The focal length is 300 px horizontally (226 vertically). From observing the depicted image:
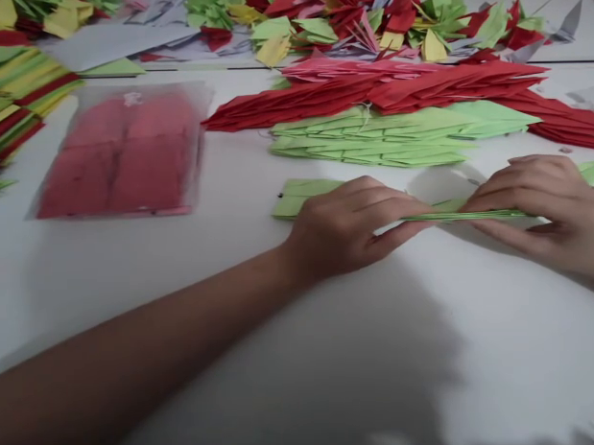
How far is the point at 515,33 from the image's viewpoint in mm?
350

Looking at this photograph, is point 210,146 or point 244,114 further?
point 210,146

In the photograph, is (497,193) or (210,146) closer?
(497,193)

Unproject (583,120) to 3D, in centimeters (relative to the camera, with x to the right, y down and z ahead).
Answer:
(32.6, -15.2, 27.2)

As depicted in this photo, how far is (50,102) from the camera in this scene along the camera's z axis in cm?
47.0

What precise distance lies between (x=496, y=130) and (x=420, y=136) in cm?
9.9

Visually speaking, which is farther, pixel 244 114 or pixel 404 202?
pixel 244 114

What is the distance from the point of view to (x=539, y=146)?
0.301m

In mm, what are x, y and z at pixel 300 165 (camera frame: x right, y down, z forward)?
(3, -85, 341)

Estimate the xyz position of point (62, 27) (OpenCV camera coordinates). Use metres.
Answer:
(-0.369, -0.414, 0.519)

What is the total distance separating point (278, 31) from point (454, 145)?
332 mm

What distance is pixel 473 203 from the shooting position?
0.664 feet

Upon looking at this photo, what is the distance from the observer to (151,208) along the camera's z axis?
33.2cm

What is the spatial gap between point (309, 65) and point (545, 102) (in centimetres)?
29.0

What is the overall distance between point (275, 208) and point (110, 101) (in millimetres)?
279

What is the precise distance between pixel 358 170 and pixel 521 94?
238mm

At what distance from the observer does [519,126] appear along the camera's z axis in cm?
28.6

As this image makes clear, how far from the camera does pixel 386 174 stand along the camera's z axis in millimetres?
314

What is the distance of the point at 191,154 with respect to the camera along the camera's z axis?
1.134ft

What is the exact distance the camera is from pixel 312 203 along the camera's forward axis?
23.0cm

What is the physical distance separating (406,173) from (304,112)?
0.472 feet
